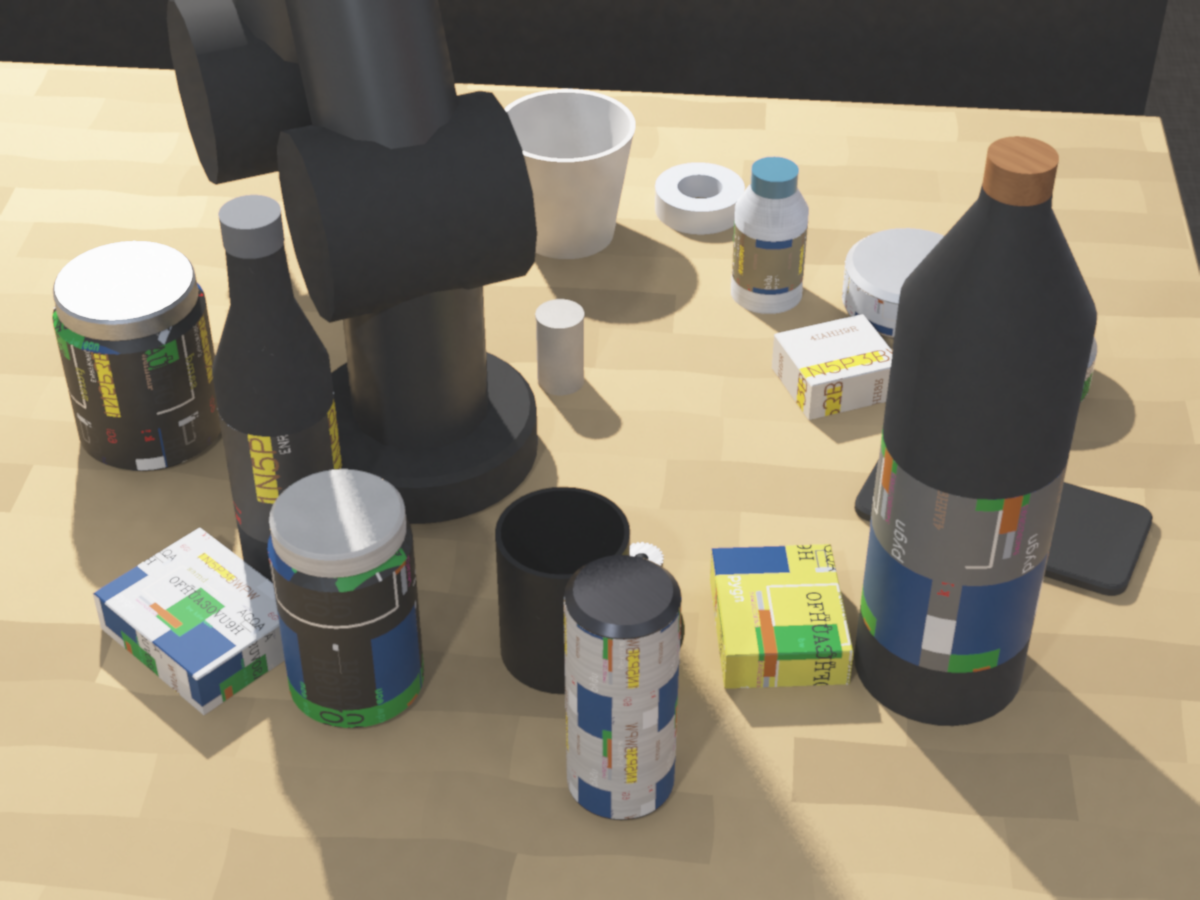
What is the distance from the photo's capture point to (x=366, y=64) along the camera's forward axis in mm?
969

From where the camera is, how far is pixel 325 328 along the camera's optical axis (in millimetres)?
1231

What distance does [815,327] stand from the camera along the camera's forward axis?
1186mm

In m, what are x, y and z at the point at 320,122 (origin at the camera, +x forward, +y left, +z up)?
(0.992, 0.145, 0.170)

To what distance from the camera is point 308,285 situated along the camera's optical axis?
1.04 meters

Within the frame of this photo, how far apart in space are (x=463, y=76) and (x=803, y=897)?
2.919ft

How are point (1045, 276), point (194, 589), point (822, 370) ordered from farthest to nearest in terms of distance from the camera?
1. point (822, 370)
2. point (194, 589)
3. point (1045, 276)

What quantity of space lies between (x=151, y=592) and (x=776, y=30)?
766mm

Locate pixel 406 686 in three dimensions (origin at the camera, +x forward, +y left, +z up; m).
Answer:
(0.966, 0.098, -0.120)

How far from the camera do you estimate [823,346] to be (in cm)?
117.1

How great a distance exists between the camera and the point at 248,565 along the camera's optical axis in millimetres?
1023

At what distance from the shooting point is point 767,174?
119.4 cm

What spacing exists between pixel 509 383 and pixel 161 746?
11.95 inches

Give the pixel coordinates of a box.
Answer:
[779,616]

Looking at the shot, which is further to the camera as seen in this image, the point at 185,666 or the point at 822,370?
the point at 822,370

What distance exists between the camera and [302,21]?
97.6cm

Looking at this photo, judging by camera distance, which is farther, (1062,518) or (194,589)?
(1062,518)

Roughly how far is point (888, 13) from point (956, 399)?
74.8cm
